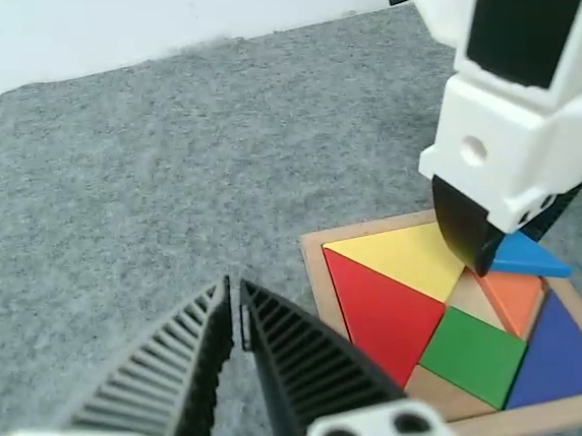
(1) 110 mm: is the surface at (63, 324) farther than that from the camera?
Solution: Yes.
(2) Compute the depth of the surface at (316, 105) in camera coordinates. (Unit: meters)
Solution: 0.335 m.
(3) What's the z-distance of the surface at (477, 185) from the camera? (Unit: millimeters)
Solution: 151 mm.
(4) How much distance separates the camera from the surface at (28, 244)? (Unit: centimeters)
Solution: 26.7 cm.
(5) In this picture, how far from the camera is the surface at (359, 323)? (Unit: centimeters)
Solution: 20.9 cm.
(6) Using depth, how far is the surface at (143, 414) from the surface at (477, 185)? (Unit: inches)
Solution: 4.7 in.
